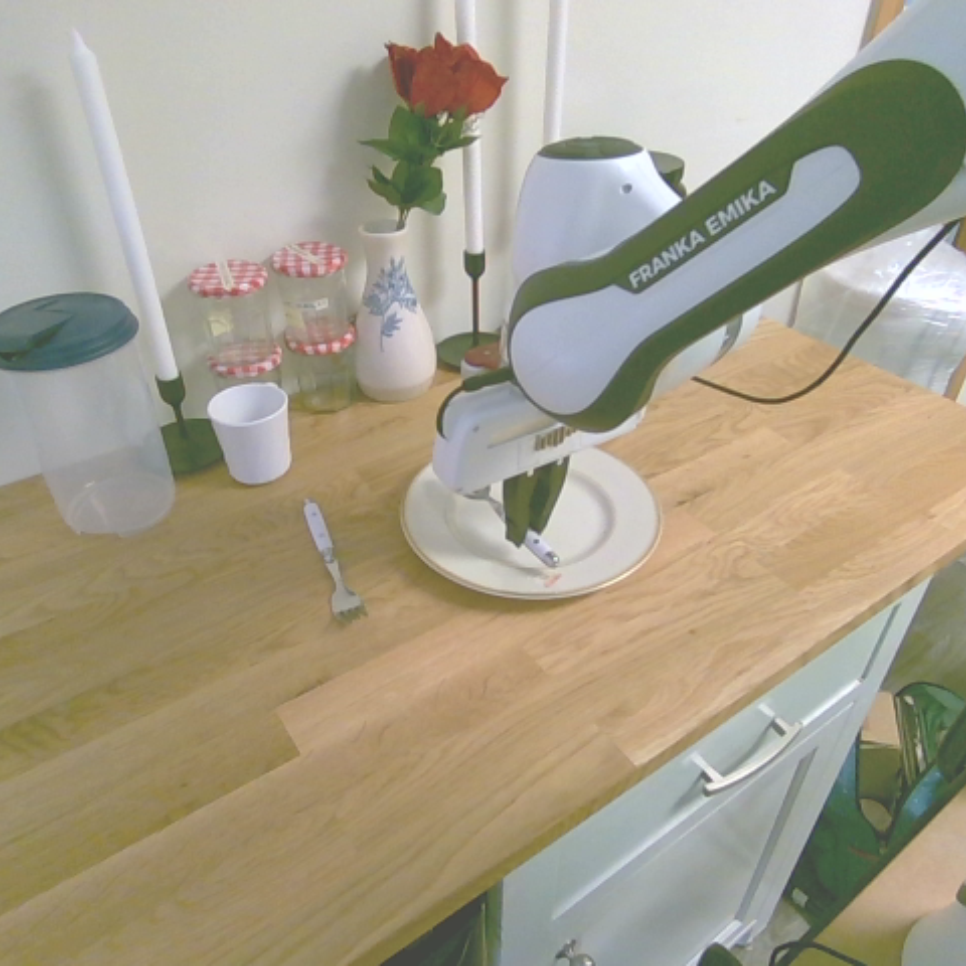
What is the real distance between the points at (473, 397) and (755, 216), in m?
0.27
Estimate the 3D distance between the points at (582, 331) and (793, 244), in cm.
11.6
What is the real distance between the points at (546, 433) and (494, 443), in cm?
5.2
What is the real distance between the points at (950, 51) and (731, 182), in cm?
9.2
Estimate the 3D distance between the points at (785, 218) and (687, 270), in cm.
5.1
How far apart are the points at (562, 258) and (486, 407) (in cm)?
12.2
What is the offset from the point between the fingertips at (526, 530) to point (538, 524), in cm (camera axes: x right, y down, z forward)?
1.0, -0.6, -1.4
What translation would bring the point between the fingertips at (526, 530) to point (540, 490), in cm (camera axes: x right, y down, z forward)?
1.0, -3.8, -3.4
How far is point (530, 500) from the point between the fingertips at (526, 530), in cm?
5.3
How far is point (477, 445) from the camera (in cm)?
60.8
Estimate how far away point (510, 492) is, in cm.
70.5
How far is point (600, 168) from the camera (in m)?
0.50
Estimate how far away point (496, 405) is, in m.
0.59
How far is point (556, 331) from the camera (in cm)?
44.2
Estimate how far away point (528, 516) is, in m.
0.71
